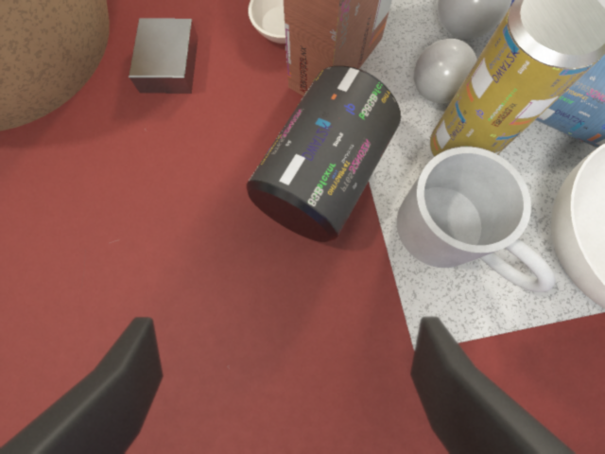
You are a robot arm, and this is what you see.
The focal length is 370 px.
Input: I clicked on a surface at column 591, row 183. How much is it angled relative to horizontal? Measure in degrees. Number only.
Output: 48
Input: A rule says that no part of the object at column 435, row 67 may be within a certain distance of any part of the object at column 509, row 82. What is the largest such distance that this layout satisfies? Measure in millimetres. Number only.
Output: 8
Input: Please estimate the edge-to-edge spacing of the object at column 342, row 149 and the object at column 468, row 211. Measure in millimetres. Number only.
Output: 30
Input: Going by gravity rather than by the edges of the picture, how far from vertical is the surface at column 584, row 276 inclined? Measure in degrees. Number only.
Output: 7
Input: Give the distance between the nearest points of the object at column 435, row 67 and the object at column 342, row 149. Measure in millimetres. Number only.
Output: 45
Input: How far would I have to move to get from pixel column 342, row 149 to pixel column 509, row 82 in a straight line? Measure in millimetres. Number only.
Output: 100
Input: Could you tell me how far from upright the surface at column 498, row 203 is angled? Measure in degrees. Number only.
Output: 1
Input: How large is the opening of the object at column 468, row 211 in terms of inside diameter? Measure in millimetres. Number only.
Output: 64
